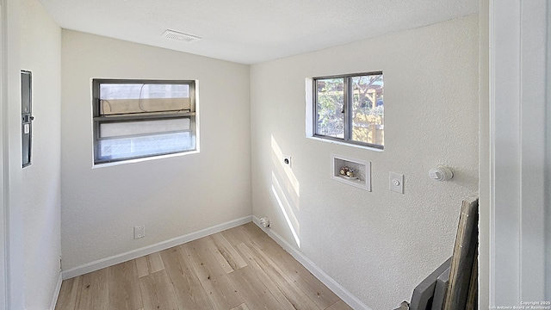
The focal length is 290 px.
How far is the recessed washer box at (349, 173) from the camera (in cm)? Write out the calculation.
Edges: (332, 169), (370, 177)
True span: about 30.9 cm
Span in the image = sqrt((370 - 332)^2 + (177 - 169)^2) = 39 px
Depth = focal length * true span / span in the image = 290 * 30.9 / 39 = 229.8 cm
